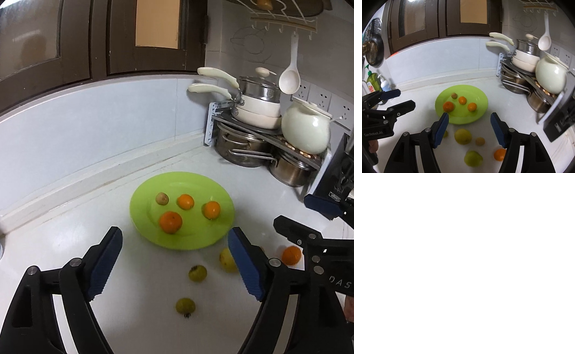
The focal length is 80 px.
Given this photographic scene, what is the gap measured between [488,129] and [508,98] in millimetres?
200

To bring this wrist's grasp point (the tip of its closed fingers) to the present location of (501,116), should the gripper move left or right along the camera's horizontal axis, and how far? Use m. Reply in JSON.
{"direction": "right", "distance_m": 0.125}

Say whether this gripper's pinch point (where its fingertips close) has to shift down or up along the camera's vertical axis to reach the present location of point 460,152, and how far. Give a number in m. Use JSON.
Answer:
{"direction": "down", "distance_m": 0.148}

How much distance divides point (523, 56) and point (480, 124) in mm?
356

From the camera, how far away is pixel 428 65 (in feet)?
1.33

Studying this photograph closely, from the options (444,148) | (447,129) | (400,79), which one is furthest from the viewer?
(400,79)

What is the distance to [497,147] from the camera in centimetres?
20.2

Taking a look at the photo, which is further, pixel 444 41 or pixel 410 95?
pixel 410 95

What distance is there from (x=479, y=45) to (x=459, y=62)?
0.15 metres

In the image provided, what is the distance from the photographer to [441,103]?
33.4 centimetres

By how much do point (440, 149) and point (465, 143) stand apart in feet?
0.28

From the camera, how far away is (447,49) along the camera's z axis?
1.242 feet

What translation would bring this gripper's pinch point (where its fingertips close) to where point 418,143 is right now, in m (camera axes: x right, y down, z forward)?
(-0.052, 0.015, -0.072)

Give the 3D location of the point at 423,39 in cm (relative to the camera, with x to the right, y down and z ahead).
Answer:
(-27.2, -30.4, 35.0)

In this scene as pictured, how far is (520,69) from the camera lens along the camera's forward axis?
0.34 meters

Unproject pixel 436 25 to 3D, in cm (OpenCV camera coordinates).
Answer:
(-18.6, -37.2, 32.3)

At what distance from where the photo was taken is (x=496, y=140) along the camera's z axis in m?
0.22

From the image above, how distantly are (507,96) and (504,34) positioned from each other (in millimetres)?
407

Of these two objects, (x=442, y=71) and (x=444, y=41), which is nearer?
(x=444, y=41)

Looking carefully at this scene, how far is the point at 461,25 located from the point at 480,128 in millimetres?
527

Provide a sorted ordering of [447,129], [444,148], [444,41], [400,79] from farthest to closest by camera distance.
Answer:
1. [400,79]
2. [444,41]
3. [447,129]
4. [444,148]

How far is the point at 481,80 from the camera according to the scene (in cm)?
49.7

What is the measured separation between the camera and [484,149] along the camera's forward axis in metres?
0.20

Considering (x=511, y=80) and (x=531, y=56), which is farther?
(x=511, y=80)

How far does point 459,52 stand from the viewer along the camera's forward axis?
1.318 feet

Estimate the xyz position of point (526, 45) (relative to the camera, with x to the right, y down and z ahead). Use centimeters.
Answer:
(26.6, -21.3, 26.8)

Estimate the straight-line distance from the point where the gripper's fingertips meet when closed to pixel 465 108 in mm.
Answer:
200
